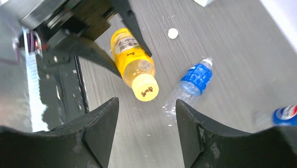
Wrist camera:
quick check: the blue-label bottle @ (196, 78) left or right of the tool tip Right.
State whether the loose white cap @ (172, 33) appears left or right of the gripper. Right.
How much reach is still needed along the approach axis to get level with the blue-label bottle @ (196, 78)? Approx. 17.5 cm.
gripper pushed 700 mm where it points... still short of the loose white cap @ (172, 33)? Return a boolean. False
